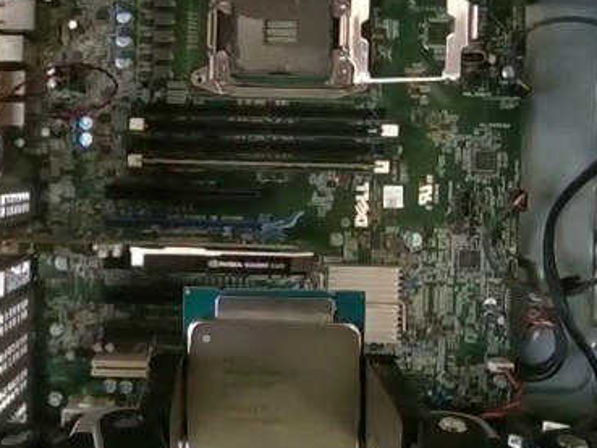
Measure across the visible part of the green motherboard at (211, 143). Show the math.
Actual size ≈ 29.2 cm
Edges: (25, 146), (518, 140)
Size in pixels = √((518 − 25)² + (146 − 140)²) = 493 px
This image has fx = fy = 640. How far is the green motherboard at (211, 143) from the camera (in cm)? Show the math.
Distance = focal length × actual size ÷ size in pixels = 640 × 29.2 ÷ 493 = 37.9 cm
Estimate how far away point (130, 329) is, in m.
0.379
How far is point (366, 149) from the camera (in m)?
0.372
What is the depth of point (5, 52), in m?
0.348
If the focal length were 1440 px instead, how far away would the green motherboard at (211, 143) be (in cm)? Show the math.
Distance = focal length × actual size ÷ size in pixels = 1440 × 29.2 ÷ 493 = 85.3 cm
